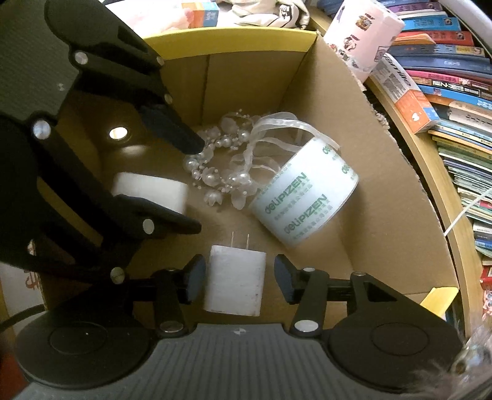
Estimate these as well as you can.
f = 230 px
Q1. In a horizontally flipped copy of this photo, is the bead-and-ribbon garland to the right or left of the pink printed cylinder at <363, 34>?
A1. right

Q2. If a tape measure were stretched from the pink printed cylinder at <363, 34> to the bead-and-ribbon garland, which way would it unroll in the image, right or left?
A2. left

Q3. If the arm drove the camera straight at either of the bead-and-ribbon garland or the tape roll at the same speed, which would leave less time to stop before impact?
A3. the tape roll

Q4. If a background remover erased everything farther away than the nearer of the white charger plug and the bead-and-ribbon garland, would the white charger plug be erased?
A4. no

